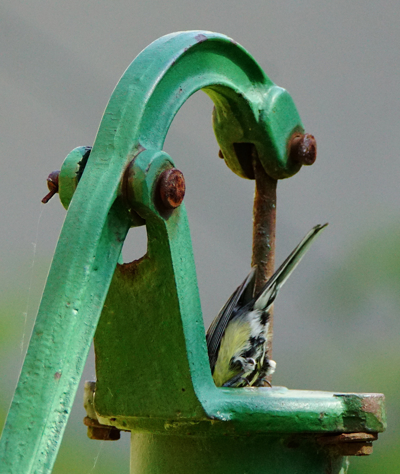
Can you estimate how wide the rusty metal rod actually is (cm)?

1.2

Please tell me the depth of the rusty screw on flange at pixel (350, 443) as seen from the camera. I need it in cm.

51.2

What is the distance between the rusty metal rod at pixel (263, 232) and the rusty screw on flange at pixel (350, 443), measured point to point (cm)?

14.1

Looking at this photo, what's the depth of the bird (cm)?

61.8

